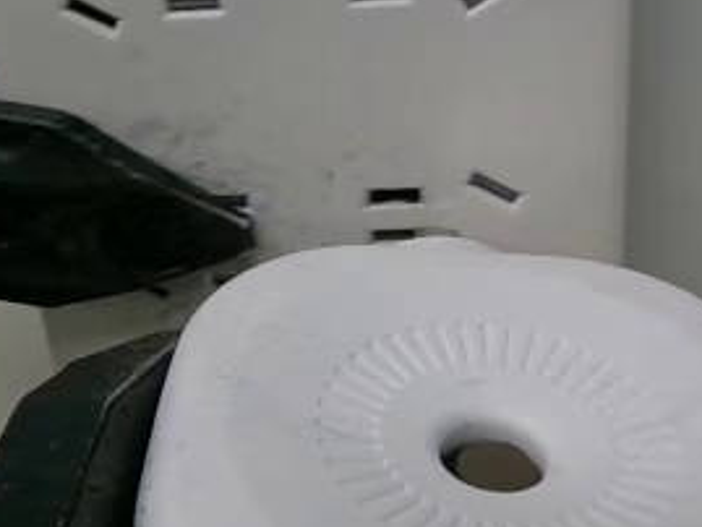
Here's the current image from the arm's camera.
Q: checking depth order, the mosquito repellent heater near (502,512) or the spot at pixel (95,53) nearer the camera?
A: mosquito repellent heater near (502,512)
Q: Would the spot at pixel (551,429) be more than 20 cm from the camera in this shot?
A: No.
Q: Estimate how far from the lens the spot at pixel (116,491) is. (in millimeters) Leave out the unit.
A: 76
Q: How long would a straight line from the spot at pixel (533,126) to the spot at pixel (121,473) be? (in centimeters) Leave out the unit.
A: 8.0
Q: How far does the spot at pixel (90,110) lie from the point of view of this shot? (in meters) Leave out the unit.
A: 0.141
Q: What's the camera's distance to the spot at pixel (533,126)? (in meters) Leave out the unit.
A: 0.136
